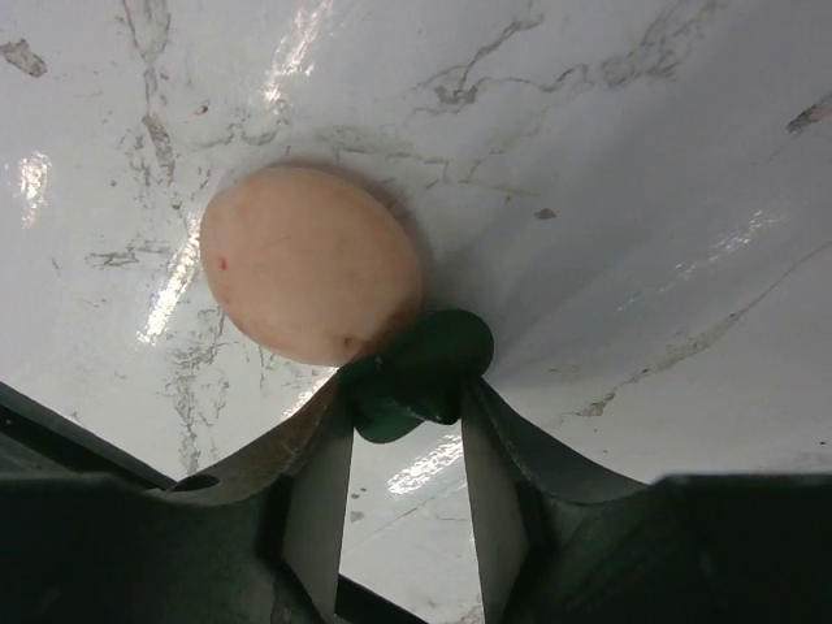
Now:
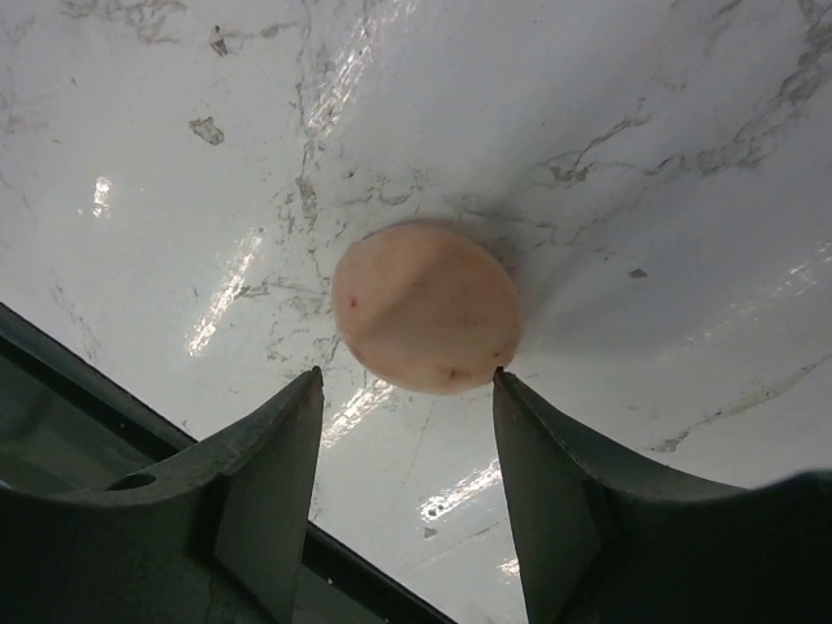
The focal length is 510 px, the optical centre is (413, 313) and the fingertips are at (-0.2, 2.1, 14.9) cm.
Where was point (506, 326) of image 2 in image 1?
[400, 284]
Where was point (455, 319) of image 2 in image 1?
[338, 277]
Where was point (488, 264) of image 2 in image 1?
[372, 211]
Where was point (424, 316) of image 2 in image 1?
[303, 276]
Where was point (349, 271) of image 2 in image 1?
[212, 226]
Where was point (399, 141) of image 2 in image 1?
[254, 62]
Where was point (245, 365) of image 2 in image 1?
[127, 346]
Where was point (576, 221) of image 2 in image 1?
[470, 154]
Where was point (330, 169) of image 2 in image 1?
[180, 103]
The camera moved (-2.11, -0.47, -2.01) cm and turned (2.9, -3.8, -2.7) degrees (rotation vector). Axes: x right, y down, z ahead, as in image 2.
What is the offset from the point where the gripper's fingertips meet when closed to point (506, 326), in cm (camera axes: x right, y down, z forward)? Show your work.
Match in image 1: (400, 284)
Lens distortion: small
Corrected for the turn = (400, 284) rotated by (-2.9, 3.8, 2.7) degrees = (435, 310)
Disparity in x = 435 - 506 = -71 px
Pixels from centre = 435 - 413 = 22 px
Depth = (focal length * move right - pixels from centre * move ahead) / disparity = (510 * (-2.11) - 22 * (-2.01)) / (-71) = (-1076.1 - (-44.22)) / (-71) = -1031.88 / (-71) = 14.5 cm
Right of the camera = (x - centre x) * depth / focal length = (506 - 413) * 14.5 / 510 = 2.6 cm
Down from the camera = (y - centre y) * depth / focal length = (326 - 313) * 14.5 / 510 = 0.4 cm
Offset = (right, down, depth) - fingertips = (2.6, 0.4, 14.5) - (-0.2, 2.1, 14.9) = (2.8, -1.7, -0.4) cm
Between the fingers? maybe
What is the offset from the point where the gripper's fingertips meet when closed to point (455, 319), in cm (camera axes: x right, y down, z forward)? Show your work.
Match in image 1: (338, 277)
Lens distortion: small
Corrected for the turn = (338, 277) rotated by (-2.9, 3.8, 2.7) degrees = (374, 300)
Disparity in x = 374 - 455 = -81 px
Pixels from centre = 374 - 413 = -39 px
Depth = (focal length * move right - pixels from centre * move ahead) / disparity = (510 * (-2.11) - (-39) * (-2.01)) / (-81) = (-1076.1 - 78.39) / (-81) = -1154.49 / (-81) = 14.3 cm
Right of the camera = (x - centre x) * depth / focal length = (455 - 413) * 14.3 / 510 = 1.2 cm
Down from the camera = (y - centre y) * depth / focal length = (319 - 313) * 14.3 / 510 = 0.2 cm
Offset = (right, down, depth) - fingertips = (1.2, 0.2, 14.3) - (-0.2, 2.1, 14.9) = (1.4, -1.9, -0.6) cm
Between the fingers? maybe
